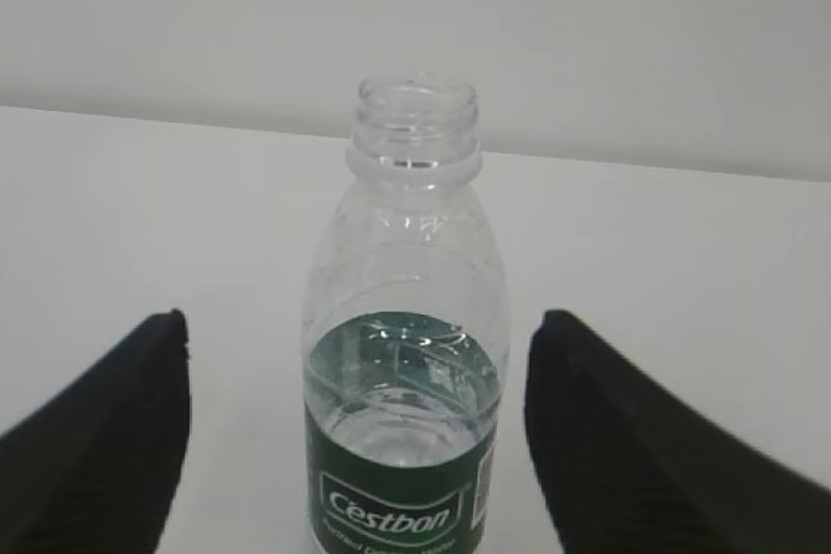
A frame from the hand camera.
How do I reposition the tool tip sideways and up or down so it's aimed at the bottle at (x=401, y=449)? Use a full sentence.
Centering the claw on the bottle at (x=401, y=449) means moving it 1.2 centimeters to the right and 6.3 centimeters down.

How far forward of the tool tip is the bottle at (x=401, y=449), along the tool axis? Use a full sentence.
Only counting the approach direction, the bottle at (x=401, y=449) is forward of the fingertip plane by 4.0 centimeters.

